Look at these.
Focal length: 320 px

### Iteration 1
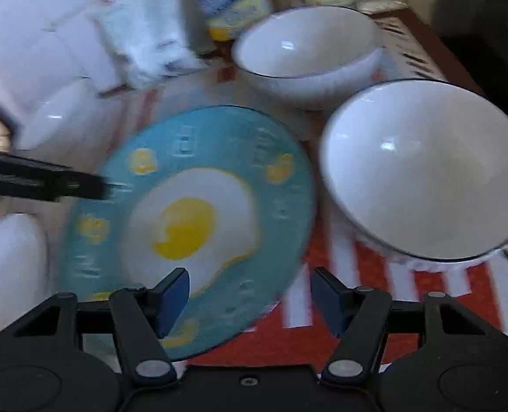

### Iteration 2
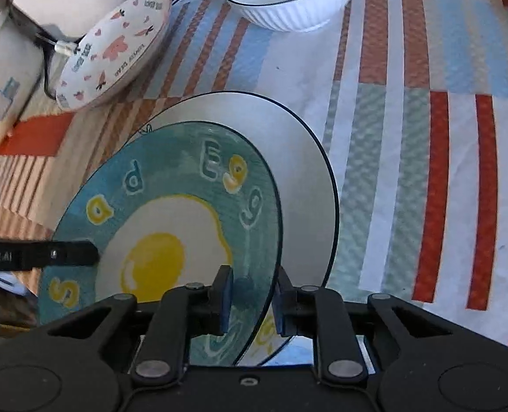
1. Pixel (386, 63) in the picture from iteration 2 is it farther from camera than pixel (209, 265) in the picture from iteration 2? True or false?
true
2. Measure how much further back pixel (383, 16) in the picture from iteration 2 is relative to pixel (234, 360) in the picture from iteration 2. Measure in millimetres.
112 mm
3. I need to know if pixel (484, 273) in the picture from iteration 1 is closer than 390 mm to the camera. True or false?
true
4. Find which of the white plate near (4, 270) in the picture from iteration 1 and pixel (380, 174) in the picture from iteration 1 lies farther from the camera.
the white plate near (4, 270) in the picture from iteration 1
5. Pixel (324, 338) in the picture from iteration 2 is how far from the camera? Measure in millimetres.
69 mm
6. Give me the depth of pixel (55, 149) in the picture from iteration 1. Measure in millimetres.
302 mm
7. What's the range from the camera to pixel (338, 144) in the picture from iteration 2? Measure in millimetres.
214 mm
